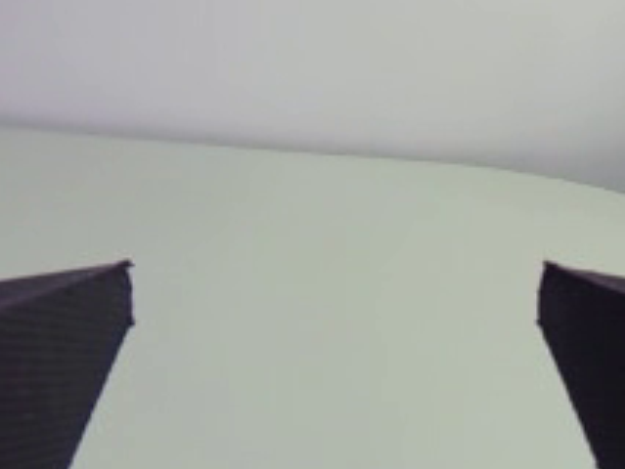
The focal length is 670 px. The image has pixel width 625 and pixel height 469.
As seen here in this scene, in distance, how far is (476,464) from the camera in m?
0.376

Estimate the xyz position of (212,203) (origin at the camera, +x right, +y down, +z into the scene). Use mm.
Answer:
(-98, -29, 657)

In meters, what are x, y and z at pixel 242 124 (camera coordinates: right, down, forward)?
(-0.084, -0.130, 0.788)

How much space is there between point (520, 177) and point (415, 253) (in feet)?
0.773

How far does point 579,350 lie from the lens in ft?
0.325

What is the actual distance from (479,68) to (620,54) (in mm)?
178

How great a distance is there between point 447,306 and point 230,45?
40.3 centimetres

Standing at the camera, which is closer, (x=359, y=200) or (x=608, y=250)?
(x=608, y=250)

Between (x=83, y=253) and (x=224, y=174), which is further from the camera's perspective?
(x=224, y=174)

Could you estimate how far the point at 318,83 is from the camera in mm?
757

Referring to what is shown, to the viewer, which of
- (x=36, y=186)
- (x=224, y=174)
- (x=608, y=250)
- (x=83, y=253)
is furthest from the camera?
(x=224, y=174)

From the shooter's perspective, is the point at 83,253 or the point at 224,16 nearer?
the point at 83,253

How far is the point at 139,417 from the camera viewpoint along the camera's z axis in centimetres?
39.6

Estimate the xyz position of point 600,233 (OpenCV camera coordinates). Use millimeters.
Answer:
(290, 6, 636)

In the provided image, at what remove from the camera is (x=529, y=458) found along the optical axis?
1.239 ft

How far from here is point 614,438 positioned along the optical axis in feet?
0.290

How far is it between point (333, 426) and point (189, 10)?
20.19 inches

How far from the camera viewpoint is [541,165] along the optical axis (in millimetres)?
796

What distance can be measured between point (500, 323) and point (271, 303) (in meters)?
0.177

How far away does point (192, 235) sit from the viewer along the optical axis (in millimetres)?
599

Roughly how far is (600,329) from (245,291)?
0.445 meters

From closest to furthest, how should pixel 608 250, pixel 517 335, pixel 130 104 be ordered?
pixel 517 335, pixel 608 250, pixel 130 104

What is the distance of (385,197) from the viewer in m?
0.689
